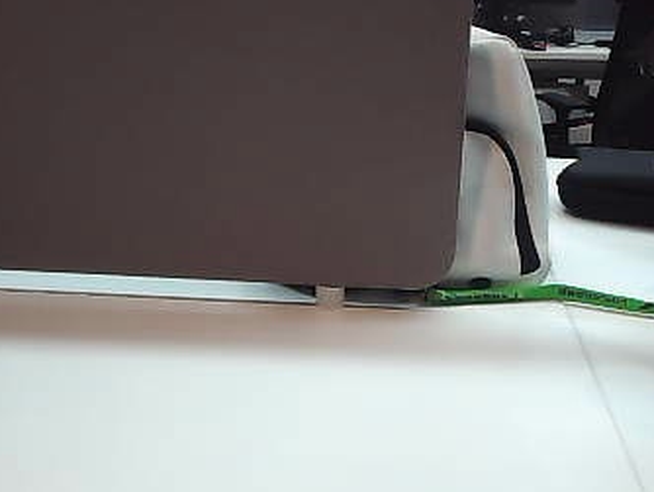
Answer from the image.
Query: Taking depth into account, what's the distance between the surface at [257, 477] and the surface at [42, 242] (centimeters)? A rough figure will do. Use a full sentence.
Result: Between the surface at [257, 477] and the surface at [42, 242], the distance is 35 centimeters.
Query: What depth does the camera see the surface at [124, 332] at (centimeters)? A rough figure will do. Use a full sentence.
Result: The depth of the surface at [124, 332] is 67 centimeters.
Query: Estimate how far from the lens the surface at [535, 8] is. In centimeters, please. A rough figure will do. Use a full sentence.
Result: From the viewpoint of this photo, the surface at [535, 8] is 373 centimeters away.
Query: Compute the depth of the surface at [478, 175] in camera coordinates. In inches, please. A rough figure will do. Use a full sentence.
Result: The distance from the camera to the surface at [478, 175] is 29 inches.
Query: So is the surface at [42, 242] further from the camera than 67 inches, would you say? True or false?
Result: False
